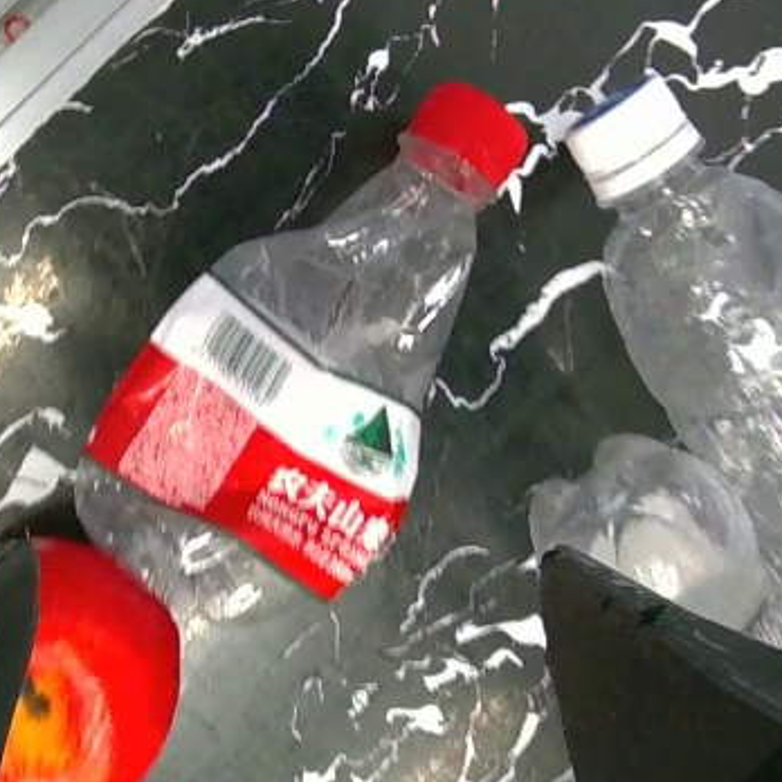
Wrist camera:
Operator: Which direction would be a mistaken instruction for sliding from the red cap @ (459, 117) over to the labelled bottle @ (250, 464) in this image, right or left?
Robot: right
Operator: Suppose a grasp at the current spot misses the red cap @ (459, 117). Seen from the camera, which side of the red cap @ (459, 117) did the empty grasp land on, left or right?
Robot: left
